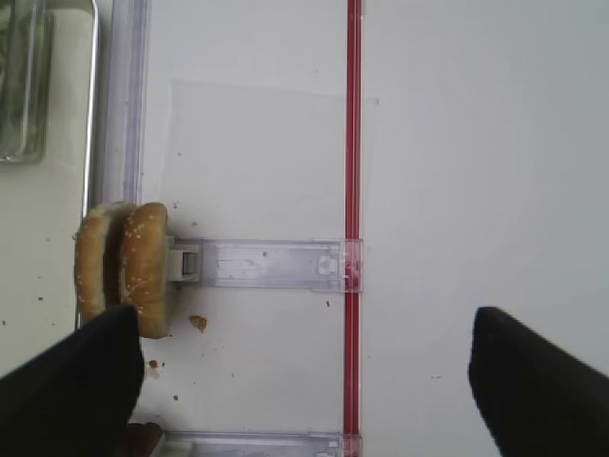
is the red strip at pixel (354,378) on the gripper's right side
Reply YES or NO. YES
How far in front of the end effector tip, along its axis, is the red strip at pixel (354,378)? 6.4 in along the approach axis.
